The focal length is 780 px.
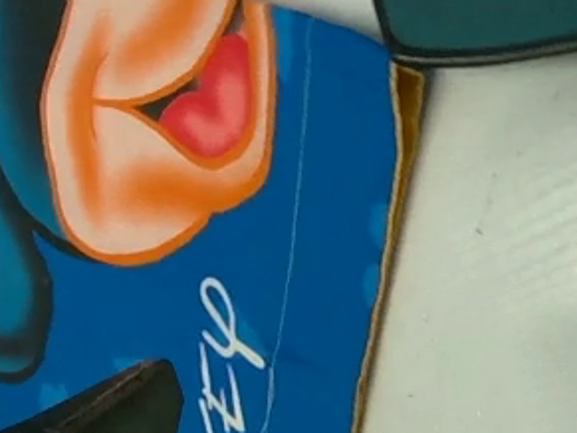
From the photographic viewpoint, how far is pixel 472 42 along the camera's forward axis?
200 millimetres

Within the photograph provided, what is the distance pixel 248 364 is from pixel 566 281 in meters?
0.145

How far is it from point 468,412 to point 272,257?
9.7 cm

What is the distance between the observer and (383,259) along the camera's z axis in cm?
25.3

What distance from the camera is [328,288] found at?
0.275 metres

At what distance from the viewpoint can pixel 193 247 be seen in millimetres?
335

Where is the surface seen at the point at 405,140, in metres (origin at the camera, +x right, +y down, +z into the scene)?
(0.037, -0.024, 0.243)

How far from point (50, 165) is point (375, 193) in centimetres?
22.2

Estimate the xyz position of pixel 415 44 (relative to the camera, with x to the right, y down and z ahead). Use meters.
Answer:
(0.035, -0.046, 0.212)

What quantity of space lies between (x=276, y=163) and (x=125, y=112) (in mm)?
102

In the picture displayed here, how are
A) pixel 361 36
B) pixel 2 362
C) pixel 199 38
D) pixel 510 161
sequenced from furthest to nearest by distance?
pixel 2 362 → pixel 199 38 → pixel 361 36 → pixel 510 161

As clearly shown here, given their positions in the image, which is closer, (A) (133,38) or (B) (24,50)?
(A) (133,38)

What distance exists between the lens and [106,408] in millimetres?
120

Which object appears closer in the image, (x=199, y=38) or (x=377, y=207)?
(x=377, y=207)

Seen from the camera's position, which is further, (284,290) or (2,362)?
(2,362)

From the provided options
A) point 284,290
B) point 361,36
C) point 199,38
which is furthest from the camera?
point 199,38

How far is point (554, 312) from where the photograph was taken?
0.210m

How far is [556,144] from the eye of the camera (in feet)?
0.678

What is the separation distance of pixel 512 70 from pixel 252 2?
106 mm

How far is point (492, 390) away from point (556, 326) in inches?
1.23

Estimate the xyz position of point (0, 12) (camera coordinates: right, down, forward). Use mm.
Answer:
(-150, -107, 448)

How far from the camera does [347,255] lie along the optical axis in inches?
10.45

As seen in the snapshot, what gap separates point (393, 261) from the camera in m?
0.254
